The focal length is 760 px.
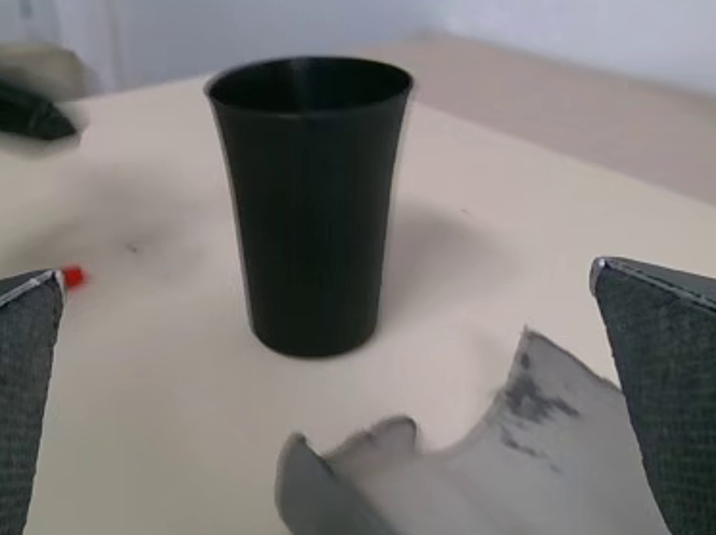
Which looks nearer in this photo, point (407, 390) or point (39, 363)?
point (39, 363)

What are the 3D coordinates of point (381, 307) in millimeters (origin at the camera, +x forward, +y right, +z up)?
(365, 10, -19)

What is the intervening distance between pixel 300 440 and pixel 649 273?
148 millimetres

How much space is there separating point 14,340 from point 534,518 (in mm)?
212

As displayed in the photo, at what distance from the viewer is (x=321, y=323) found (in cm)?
32.0

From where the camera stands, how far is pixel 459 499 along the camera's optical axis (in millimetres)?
260

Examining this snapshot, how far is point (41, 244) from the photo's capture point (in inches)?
16.19

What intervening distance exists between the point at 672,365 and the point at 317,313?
23.4cm

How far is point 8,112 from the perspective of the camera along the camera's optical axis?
0.309 meters

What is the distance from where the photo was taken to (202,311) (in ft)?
1.178

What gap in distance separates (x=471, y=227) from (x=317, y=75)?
0.143 m

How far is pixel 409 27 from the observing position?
86.4 centimetres

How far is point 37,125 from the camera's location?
323 millimetres

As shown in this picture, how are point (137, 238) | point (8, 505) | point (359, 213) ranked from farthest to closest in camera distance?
point (137, 238), point (359, 213), point (8, 505)

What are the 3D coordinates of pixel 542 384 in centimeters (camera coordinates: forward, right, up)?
(28.4, 6.5, -4.2)

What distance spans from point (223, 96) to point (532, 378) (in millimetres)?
165

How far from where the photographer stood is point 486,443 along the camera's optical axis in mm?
282

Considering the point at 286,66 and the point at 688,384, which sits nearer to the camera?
the point at 688,384

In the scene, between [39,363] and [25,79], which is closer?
[39,363]

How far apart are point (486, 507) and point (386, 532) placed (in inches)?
2.51

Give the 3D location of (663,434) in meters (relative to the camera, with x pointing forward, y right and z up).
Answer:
(0.090, 0.034, -0.019)

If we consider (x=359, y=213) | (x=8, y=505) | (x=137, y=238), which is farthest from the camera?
(x=137, y=238)

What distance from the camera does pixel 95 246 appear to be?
1.350 feet
